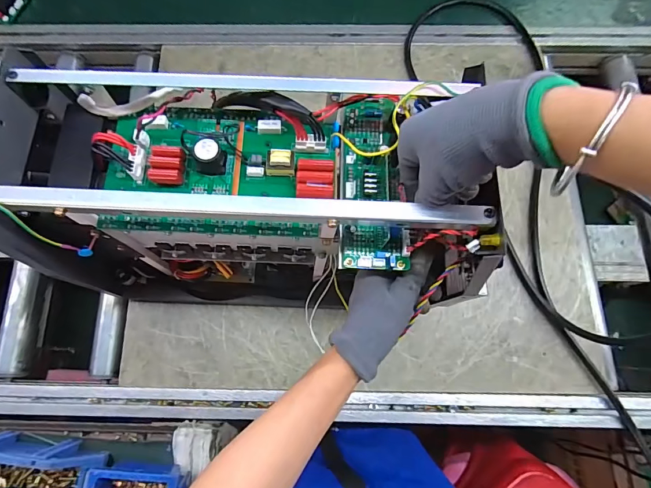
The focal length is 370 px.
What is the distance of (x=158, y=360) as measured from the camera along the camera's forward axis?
1.735 feet

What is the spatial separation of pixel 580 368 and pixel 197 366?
55.4cm

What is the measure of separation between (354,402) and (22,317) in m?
0.53

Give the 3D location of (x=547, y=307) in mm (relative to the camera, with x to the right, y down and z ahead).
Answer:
(326, 94, 584)

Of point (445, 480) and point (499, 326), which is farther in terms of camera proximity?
point (499, 326)

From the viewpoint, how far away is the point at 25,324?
1.819 feet

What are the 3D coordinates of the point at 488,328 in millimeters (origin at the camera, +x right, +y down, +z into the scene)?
(238, 126, 574)

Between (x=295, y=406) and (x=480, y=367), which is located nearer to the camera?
(x=295, y=406)

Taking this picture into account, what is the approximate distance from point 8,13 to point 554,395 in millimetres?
1129

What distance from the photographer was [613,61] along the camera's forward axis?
2.483ft

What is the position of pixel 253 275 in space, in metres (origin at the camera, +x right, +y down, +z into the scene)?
(-0.113, 0.049, 0.563)

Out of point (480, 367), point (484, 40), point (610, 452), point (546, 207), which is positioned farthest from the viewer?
point (610, 452)

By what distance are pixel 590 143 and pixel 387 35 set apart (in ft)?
2.03

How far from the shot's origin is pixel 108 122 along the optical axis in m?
0.35

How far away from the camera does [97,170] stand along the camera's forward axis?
338mm

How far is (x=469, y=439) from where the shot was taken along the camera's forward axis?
864 millimetres

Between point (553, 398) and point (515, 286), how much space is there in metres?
0.16

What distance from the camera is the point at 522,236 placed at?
0.62 m

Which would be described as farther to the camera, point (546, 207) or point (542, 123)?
point (546, 207)

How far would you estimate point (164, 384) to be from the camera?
1.711 feet

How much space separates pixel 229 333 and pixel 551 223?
0.53 m

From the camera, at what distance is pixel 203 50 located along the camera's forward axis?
2.220 ft

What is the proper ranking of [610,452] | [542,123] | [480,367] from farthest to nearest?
[610,452]
[480,367]
[542,123]
